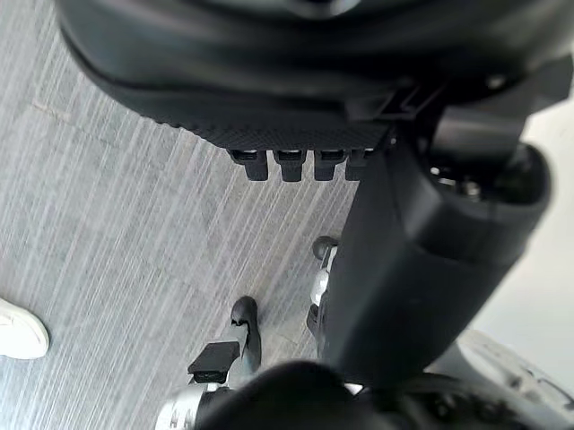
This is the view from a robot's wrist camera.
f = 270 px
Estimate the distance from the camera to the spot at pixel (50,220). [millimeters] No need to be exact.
Approx. 712 millimeters
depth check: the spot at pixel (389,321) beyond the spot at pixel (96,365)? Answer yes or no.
No
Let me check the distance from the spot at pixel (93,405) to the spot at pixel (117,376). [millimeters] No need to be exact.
Approx. 144 millimeters
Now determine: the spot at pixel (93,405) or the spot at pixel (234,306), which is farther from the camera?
The spot at pixel (93,405)
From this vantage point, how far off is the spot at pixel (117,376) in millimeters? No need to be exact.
Approx. 775 millimeters
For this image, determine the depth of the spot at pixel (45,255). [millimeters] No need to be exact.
Approx. 730 millimeters
